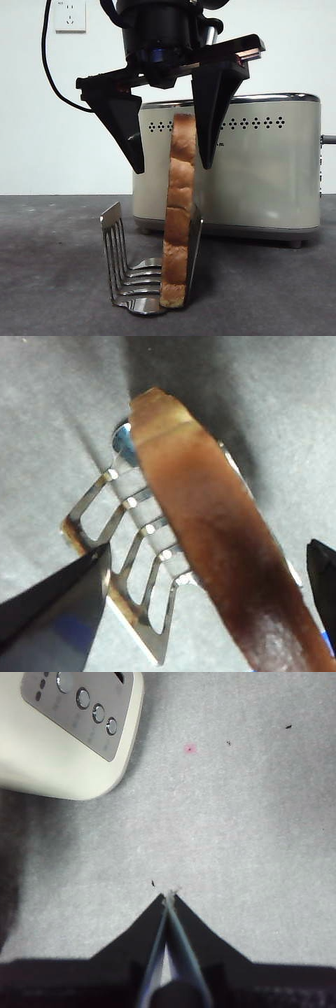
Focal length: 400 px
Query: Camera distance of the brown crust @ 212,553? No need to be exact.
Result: About 4 inches from the camera.
